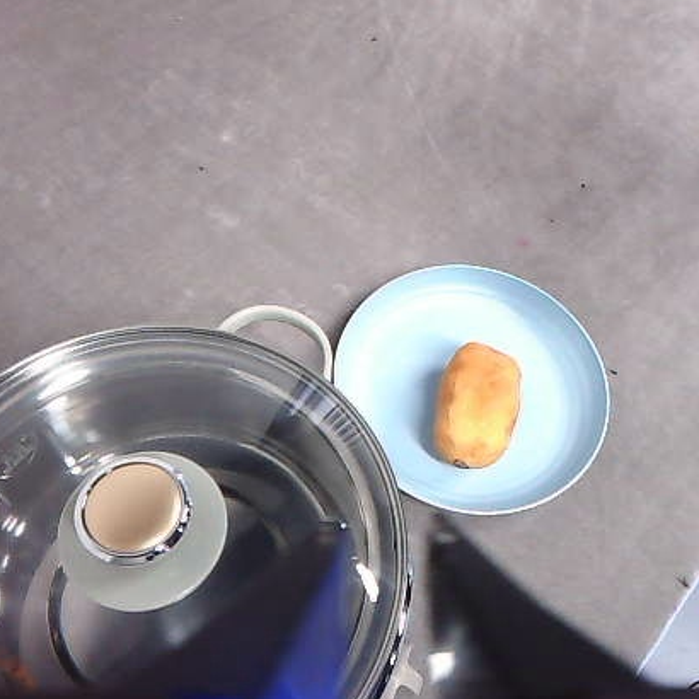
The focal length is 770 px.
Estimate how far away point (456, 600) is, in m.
0.098
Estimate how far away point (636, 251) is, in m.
0.655
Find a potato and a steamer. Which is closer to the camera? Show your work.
Potato: at (476, 404), depth ~ 51.1 cm
Steamer: at (133, 553), depth ~ 31.3 cm
Compare the depths: 31.3 < 51.1
Answer: steamer
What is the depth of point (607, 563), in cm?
52.8
